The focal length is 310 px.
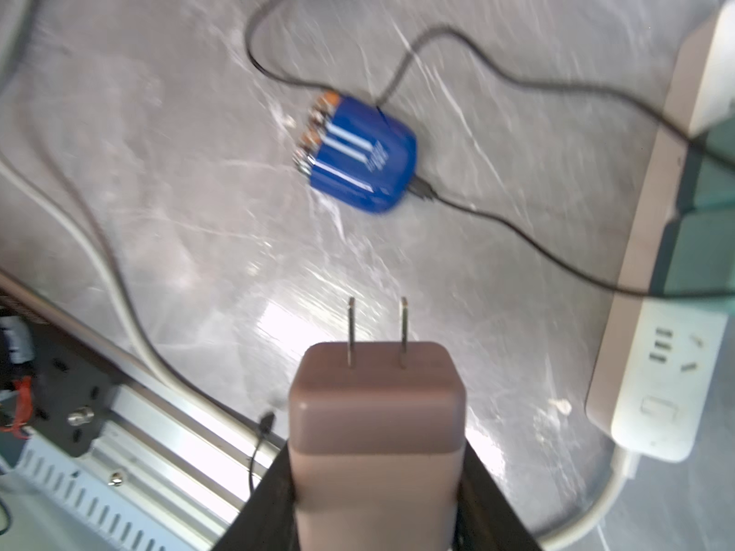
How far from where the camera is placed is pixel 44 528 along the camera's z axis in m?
0.260

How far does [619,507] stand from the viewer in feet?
0.612

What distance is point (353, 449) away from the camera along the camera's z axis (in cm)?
7.0

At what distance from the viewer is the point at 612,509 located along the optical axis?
0.187 metres

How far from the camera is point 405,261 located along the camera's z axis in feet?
0.670

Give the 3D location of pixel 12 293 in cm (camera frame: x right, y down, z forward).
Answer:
(-28.7, 1.3, 25.9)

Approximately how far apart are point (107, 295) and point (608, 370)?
0.348 meters

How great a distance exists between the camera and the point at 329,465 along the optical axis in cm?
7.2

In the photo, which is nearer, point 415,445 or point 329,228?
point 415,445

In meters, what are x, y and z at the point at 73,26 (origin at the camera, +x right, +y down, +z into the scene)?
(-0.227, -0.180, 0.241)

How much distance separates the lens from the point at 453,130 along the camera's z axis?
7.73 inches

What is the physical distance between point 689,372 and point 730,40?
0.160 meters

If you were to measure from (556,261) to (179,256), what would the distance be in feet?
0.831

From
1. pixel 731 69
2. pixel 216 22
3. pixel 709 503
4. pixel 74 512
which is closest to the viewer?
pixel 731 69

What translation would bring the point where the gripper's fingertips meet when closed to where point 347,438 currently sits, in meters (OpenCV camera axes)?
(-0.008, -0.015, -0.026)

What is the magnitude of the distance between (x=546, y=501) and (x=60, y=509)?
36.4 cm

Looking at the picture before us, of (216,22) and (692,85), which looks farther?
(216,22)

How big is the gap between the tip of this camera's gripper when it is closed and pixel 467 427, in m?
0.129

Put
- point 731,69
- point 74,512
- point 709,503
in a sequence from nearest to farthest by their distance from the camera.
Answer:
point 731,69
point 709,503
point 74,512

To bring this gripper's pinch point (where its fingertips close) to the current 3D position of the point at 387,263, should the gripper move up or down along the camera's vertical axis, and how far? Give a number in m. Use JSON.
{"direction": "up", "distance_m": 0.056}

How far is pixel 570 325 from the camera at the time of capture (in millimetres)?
188

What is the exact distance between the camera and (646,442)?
16.1cm

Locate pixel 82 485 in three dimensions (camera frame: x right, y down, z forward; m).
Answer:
(-0.222, 0.153, 0.251)

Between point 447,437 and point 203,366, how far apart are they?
214mm

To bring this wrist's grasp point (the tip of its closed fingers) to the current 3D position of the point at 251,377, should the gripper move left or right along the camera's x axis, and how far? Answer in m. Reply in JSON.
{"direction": "left", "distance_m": 0.086}

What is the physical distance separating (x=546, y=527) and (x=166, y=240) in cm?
31.6

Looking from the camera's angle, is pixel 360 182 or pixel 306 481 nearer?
pixel 306 481
